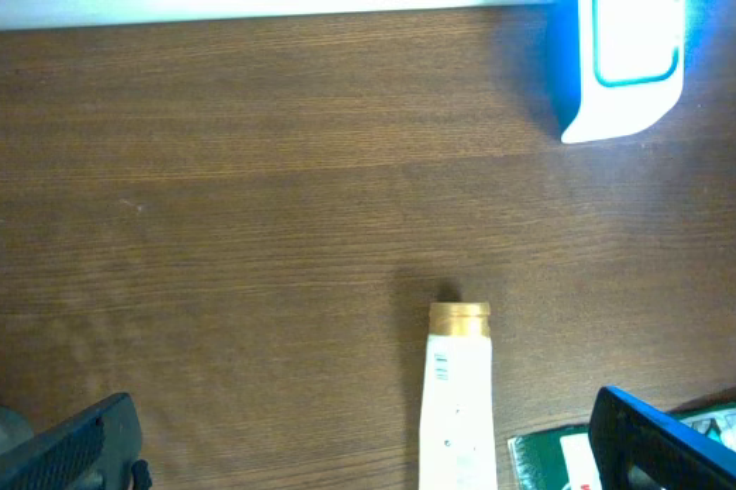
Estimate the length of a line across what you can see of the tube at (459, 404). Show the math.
Physical span ≈ 5.3 cm
Opposite edges: (422, 404), (491, 404)
Apparent span = 491 - 422 = 69 px
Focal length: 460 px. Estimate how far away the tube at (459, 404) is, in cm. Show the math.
Distance from the camera = focal length × physical span / apparent span = 460 × 5.3 / 69 = 35.3 cm
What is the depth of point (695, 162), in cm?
43.4
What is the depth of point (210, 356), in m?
0.378
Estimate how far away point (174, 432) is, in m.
0.368
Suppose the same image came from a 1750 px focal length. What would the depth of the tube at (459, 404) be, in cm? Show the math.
Distance from the camera = focal length × physical span / apparent span = 1750 × 5.3 / 69 = 134.4 cm
